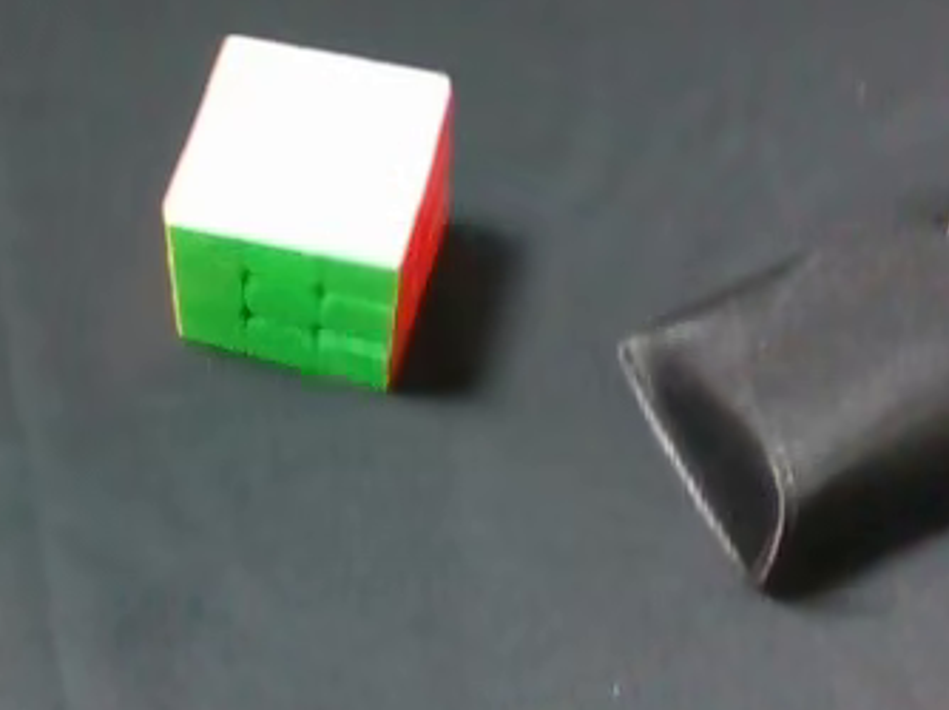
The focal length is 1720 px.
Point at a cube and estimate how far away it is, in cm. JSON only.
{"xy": [308, 211], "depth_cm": 39.0}
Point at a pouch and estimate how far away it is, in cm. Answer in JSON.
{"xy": [941, 347], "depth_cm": 39.4}
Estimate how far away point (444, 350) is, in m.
0.435
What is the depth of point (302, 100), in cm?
40.7
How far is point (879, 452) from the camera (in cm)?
38.7
